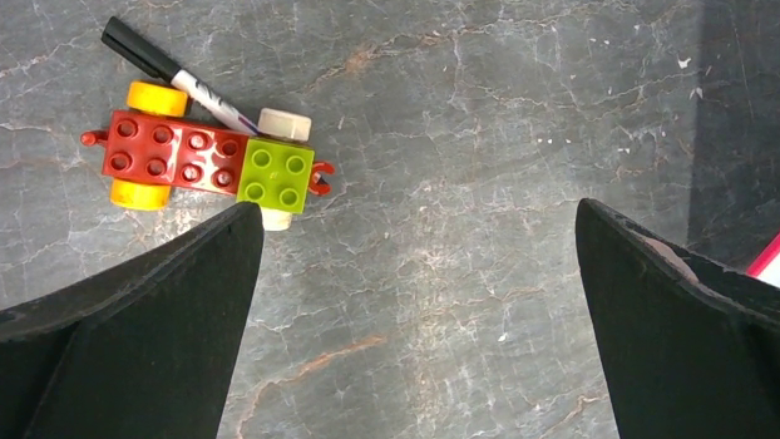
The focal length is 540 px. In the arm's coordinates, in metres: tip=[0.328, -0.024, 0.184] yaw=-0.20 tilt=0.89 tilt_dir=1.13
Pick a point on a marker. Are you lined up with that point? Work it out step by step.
Marker: pixel (132, 47)
Where the gripper would land if lowered straight down: (336, 170)
Error right in the picture ≈ -0.103 m
Error up in the picture ≈ 0.067 m
Picture right, in the arm's axes = (cos(yaw), sin(yaw)) = (cos(-0.20), sin(-0.20)) = (0.980, -0.199)
Picture up, in the arm's axes = (-sin(yaw), cos(yaw)) = (0.199, 0.980)
Move = error right * picture right + error up * picture up = -0.103 * (0.980, -0.199) + 0.067 * (0.199, 0.980) = (-0.088, 0.086) m
Goal = tip + move = (0.328, -0.024) + (-0.088, 0.086) = (0.240, 0.062) m
Length of the move = sqrt((-0.088)^2 + 0.086^2) = 0.123 m
Lined up (within 0.02 m)? 0.123 >= 0.02, so no
